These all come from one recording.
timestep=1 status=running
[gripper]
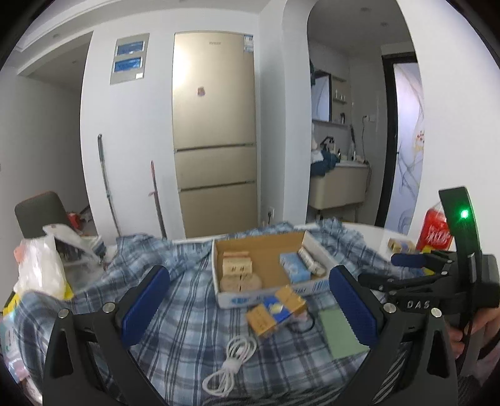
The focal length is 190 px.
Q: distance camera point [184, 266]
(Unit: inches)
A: ~15.5 in
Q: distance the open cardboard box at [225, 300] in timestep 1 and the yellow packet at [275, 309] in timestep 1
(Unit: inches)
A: ~3.4 in
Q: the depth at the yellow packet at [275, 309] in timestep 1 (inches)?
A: ~10.3 in
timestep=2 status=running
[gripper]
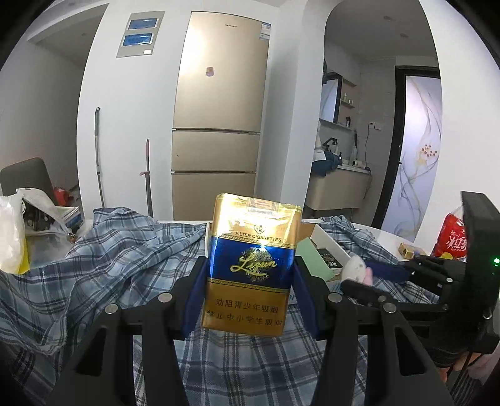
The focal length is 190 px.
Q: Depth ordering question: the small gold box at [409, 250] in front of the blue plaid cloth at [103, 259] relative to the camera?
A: No
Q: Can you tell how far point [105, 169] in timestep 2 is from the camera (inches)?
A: ~49.3 in
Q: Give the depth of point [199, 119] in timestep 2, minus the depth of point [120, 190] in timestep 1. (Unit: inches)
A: -17.9 in
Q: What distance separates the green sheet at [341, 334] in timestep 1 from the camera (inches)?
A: ~9.0 in
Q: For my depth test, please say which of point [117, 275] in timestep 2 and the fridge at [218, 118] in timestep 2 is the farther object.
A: The fridge at [218, 118] in timestep 2
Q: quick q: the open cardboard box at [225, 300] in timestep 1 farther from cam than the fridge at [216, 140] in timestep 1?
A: No
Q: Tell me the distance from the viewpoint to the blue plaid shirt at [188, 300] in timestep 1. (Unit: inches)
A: ~12.7 in
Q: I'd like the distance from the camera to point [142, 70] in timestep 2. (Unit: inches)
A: ~41.4 in
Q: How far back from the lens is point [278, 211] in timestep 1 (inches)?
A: ~64.2 in
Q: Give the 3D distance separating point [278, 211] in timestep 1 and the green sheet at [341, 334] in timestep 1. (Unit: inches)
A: ~55.8 in
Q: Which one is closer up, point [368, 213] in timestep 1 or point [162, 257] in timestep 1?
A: Point [162, 257] in timestep 1
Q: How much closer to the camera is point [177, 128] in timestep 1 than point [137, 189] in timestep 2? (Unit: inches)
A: 16.7 in
